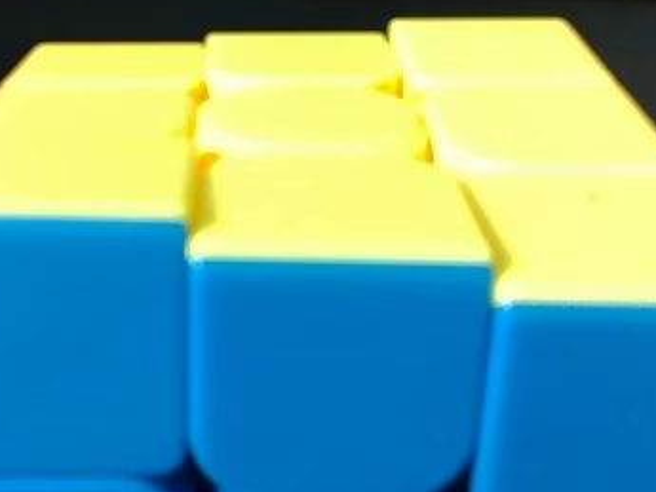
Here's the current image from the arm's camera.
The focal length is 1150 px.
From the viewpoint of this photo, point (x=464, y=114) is 94 millimeters away.
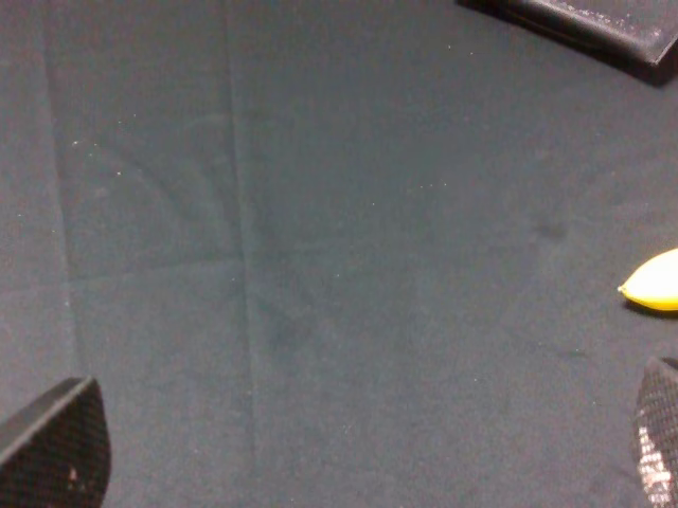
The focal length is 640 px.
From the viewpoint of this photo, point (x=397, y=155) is 421 millimeters away.
